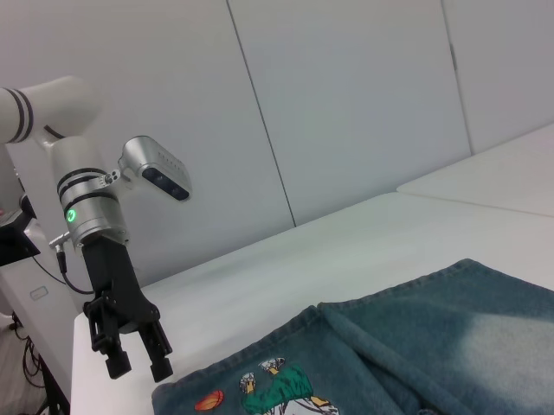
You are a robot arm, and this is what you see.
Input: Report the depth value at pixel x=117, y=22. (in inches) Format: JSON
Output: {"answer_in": 31.8}
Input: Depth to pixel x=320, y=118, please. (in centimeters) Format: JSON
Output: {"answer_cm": 93.4}
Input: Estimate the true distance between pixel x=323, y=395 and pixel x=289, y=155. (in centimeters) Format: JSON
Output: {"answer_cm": 55.9}
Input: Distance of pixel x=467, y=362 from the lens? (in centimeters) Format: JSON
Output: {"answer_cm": 41.9}
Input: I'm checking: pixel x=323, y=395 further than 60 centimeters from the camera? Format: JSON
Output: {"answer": false}
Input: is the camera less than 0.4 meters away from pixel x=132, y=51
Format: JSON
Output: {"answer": false}
